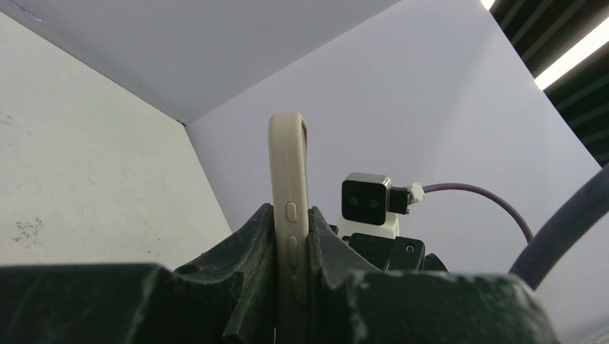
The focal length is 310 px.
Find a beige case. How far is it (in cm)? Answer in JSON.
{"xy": [286, 125], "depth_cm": 10.9}
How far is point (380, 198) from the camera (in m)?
0.28
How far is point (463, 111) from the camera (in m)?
0.83
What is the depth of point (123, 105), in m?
0.62
